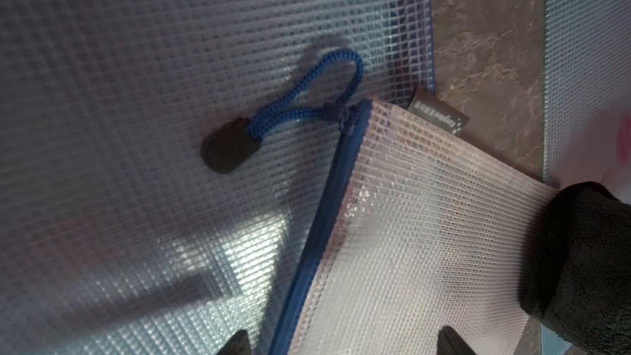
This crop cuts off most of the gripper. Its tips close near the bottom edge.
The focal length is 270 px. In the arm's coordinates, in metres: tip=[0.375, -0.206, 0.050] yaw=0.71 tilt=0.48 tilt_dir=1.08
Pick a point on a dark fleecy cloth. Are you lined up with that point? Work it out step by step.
Dark fleecy cloth: pixel (627, 275)
Going straight down, the gripper lands at: (315, 289)
Offset right in the picture: about 0.174 m
Offset up in the picture: about -0.016 m (measured parallel to the ground, though from here the point appears above the landing spot)
Picture right, in the arm's axes = (cos(yaw), sin(yaw)) = (cos(0.71), sin(0.71)) = (0.758, 0.652)
Picture up, in the arm's axes = (-sin(yaw), cos(yaw)) = (-0.652, 0.758)
Move = offset right * picture right + offset up * picture up = 0.174 * (0.758, 0.652) + (-0.016) * (-0.652, 0.758) = (0.142, 0.101) m
Target = tip + move = (0.375, -0.206) + (0.142, 0.101) = (0.517, -0.105) m
Distance to move = sqrt(0.142^2 + 0.101^2) = 0.174 m
Lined up (within 0.02 m)? 0.174 >= 0.02, so no
